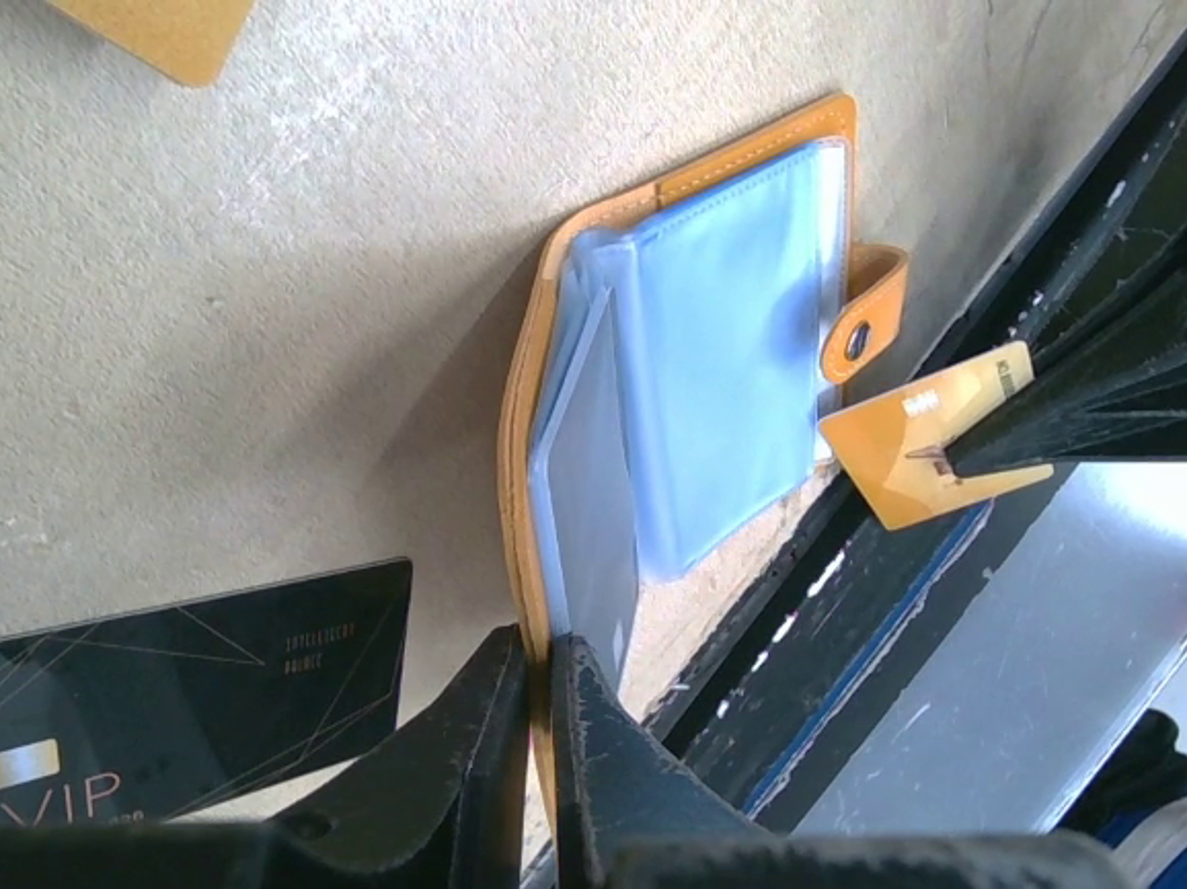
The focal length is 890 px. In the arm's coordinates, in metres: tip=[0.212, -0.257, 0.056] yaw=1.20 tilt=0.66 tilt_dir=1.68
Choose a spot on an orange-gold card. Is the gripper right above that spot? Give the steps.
Orange-gold card: at (890, 436)
Spot straight below the gripper: (411, 512)
Error right in the picture ≈ 0.134 m
Error up in the picture ≈ -0.012 m, ignoring height (the point only appears above the landing spot because of the viewpoint)
Picture right, in the arm's axes = (cos(yaw), sin(yaw)) = (cos(1.20), sin(1.20)) = (0.362, 0.932)
Picture up, in the arm's axes = (-sin(yaw), cos(yaw)) = (-0.932, 0.362)
Move = error right * picture right + error up * picture up = 0.134 * (0.362, 0.932) + (-0.012) * (-0.932, 0.362) = (0.060, 0.121) m
Target = tip + move = (0.212, -0.257) + (0.060, 0.121) = (0.272, -0.136) m
Distance to move = sqrt(0.060^2 + 0.121^2) = 0.135 m
Lined up (within 0.02 m)? 0.135 >= 0.02, so no
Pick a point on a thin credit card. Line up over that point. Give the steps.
Thin credit card: at (134, 717)
Spot straight below the gripper: (411, 512)
Error right in the picture ≈ -0.060 m
Error up in the picture ≈ -0.024 m
Picture right, in the arm's axes = (cos(yaw), sin(yaw)) = (cos(1.20), sin(1.20)) = (0.362, 0.932)
Picture up, in the arm's axes = (-sin(yaw), cos(yaw)) = (-0.932, 0.362)
Move = error right * picture right + error up * picture up = -0.060 * (0.362, 0.932) + (-0.024) * (-0.932, 0.362) = (0.001, -0.065) m
Target = tip + move = (0.212, -0.257) + (0.001, -0.065) = (0.213, -0.322) m
Distance to move = sqrt(0.001^2 + (-0.065)^2) = 0.065 m
Lined up before moving (within 0.02 m)? 0.065 >= 0.02, so no
